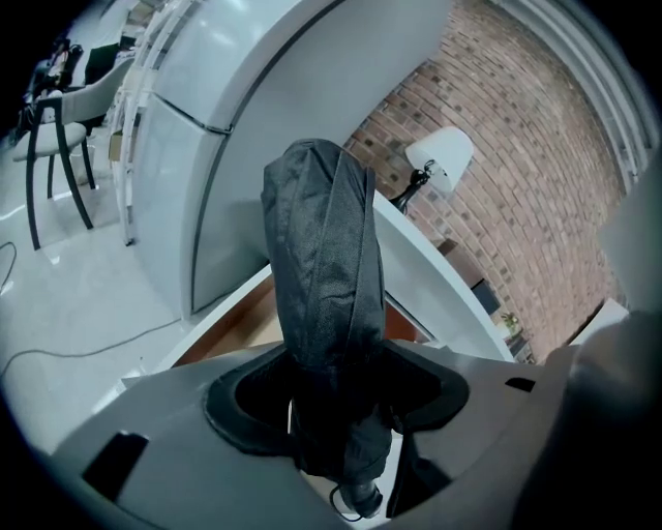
If I'm looking through this camera, how far away is the point at [398, 130], in centimetres?
51.5
Need the closer of the point at [266, 306] and the point at [190, 285] to the camera.
point at [266, 306]
whats closer to the camera the point at [218, 189] or the point at [395, 268]
point at [395, 268]
What distance separates the point at [420, 308] from the camera, in centimetres?
21.5
camera to the point at [303, 274] distance pls
Answer in centimetres.
6.1
